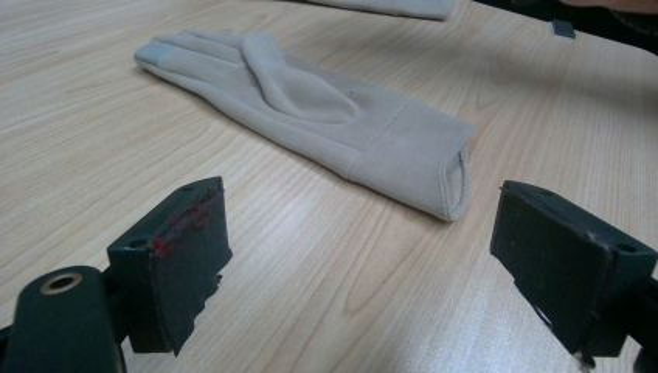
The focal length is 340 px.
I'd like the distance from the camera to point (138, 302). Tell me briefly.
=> The camera sees point (138, 302) at a depth of 0.065 m.
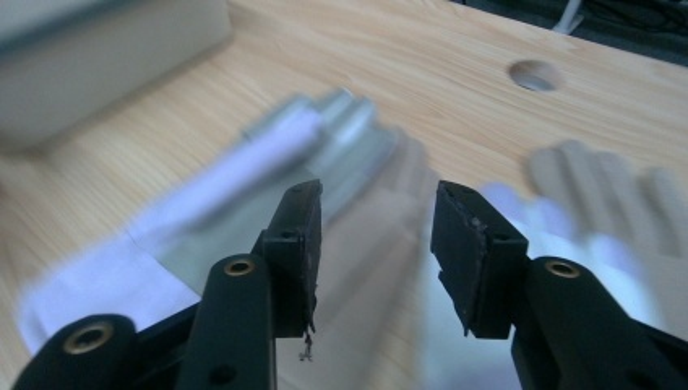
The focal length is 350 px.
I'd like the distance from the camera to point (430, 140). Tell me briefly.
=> The camera sees point (430, 140) at a depth of 0.284 m.
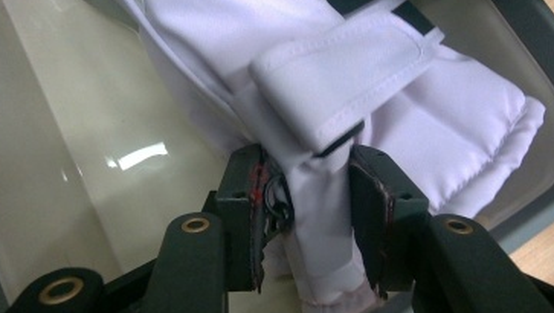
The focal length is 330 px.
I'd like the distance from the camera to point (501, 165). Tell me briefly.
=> The camera sees point (501, 165) at a depth of 0.118 m.
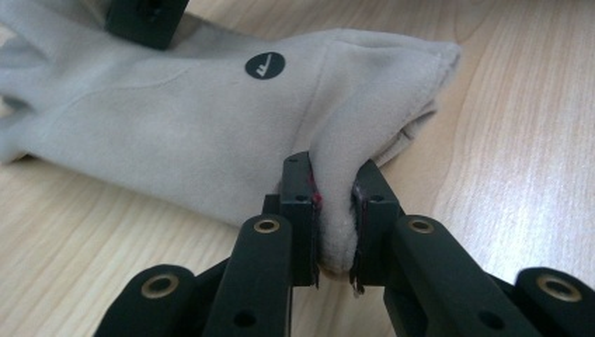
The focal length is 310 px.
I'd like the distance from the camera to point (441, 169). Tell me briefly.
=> The camera sees point (441, 169) at a depth of 0.122 m.
